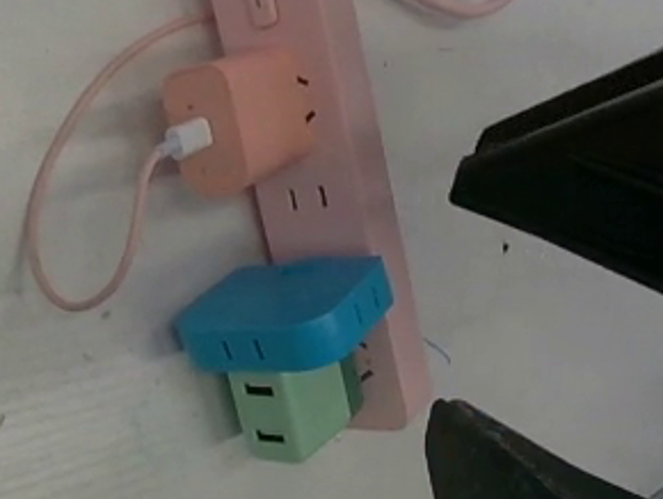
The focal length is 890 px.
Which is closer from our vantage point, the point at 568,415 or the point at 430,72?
the point at 430,72

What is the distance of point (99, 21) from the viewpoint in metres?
0.300

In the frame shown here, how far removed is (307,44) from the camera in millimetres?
311

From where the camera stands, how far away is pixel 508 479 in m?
0.112

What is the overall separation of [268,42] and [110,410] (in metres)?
0.139

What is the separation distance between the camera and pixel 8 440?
26.6cm

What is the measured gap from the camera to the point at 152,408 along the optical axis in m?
0.306

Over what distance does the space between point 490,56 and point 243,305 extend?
232 mm

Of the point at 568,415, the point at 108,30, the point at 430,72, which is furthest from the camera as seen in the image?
the point at 568,415

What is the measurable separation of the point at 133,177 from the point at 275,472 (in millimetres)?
128

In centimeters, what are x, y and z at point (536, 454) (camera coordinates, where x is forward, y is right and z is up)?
(11.8, 2.6, -2.6)

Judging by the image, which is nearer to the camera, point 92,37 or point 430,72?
point 92,37

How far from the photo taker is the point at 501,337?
1.513 feet

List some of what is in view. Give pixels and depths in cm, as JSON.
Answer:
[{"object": "blue plug", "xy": [282, 314], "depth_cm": 28.9}]

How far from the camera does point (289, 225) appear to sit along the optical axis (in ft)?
1.093

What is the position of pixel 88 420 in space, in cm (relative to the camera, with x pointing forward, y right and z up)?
(28.7, -8.1, -5.6)

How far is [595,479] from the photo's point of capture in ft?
0.348

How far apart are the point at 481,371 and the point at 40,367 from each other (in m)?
0.239
